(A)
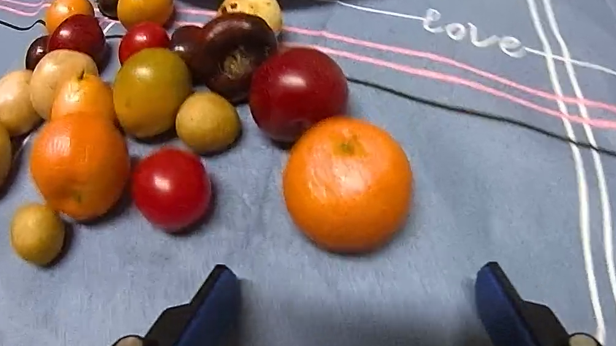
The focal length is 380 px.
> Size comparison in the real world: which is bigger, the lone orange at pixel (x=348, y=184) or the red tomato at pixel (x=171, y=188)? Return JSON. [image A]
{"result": "lone orange"}
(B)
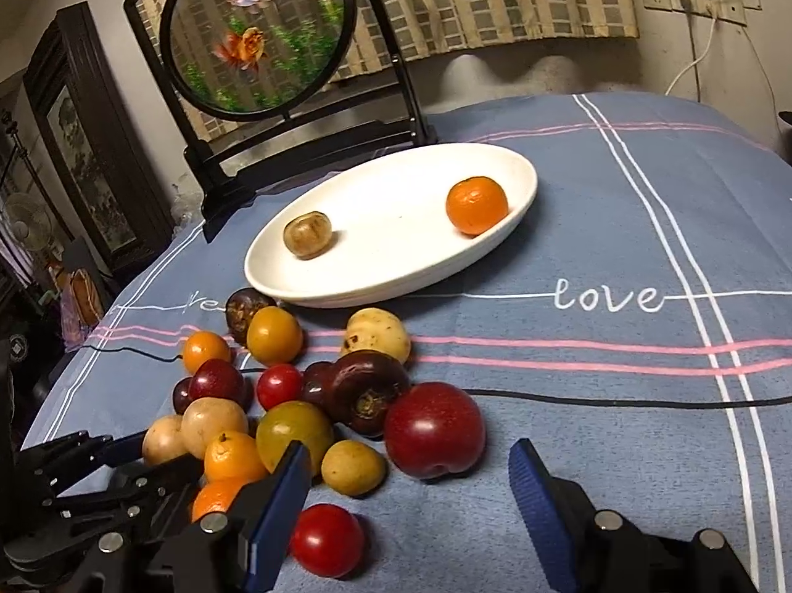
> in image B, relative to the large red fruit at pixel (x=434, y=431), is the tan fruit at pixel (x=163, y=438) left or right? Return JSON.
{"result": "left"}
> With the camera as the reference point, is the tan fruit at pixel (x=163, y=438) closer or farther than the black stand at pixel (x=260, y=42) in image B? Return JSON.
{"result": "closer"}
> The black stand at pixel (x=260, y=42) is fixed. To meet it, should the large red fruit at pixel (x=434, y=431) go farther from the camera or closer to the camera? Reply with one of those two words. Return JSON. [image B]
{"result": "farther"}
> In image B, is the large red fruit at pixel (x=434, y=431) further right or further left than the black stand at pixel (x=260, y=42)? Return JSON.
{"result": "right"}
